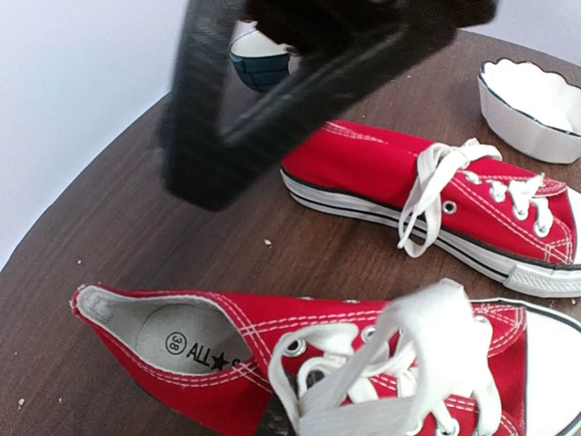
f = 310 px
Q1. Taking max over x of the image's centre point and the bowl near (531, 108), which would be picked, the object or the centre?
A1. The object.

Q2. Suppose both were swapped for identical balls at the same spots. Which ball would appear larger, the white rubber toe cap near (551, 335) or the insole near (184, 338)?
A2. The white rubber toe cap.

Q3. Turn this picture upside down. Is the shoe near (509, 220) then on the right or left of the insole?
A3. Left.

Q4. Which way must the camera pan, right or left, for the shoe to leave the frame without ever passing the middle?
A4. Left.

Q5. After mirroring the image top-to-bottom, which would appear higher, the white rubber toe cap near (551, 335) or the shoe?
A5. The white rubber toe cap.

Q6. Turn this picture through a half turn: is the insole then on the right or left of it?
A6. Right.

